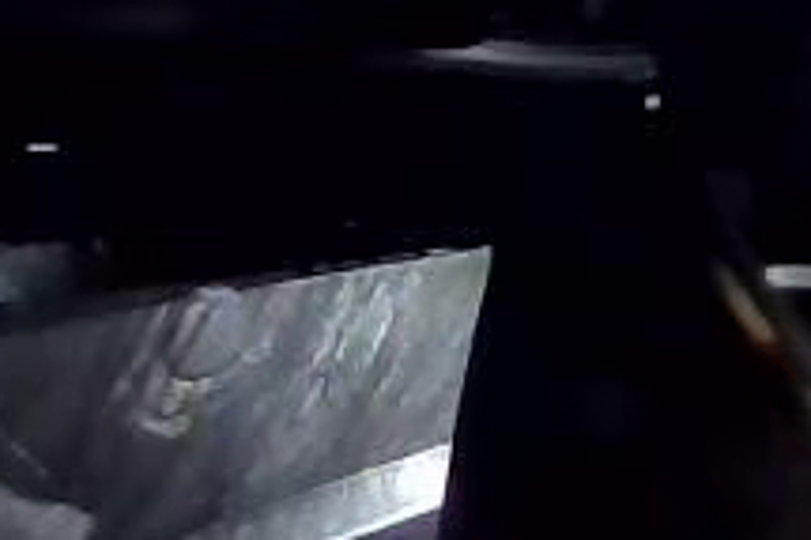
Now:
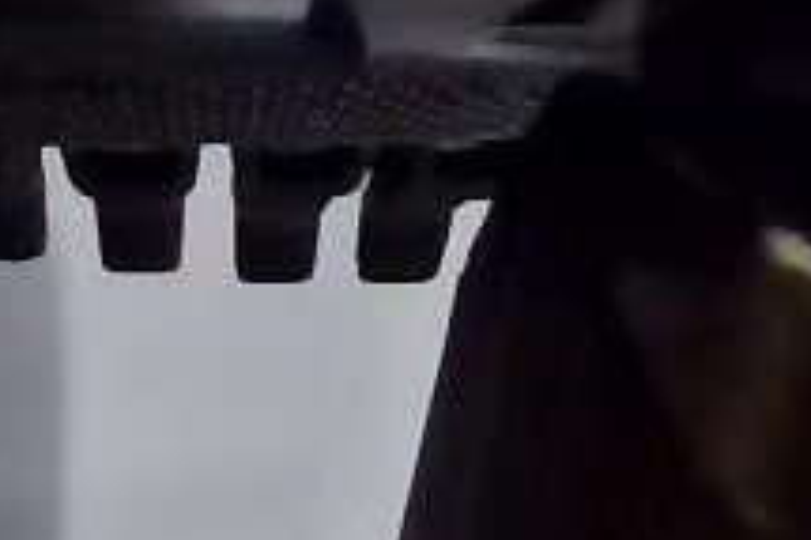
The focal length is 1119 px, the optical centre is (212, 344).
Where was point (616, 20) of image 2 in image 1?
on the gripper
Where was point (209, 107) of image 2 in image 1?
on the gripper
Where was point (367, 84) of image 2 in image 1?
on the gripper
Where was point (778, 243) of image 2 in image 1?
on the gripper
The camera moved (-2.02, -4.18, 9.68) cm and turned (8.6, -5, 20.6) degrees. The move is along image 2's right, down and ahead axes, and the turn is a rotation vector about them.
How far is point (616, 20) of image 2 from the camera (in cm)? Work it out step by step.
In image 1: it moves with the camera, so can't triangulate
Estimated depth ≈ 5.8 cm
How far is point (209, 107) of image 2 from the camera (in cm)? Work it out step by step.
In image 1: it moves with the camera, so can't triangulate
Estimated depth ≈ 7.4 cm
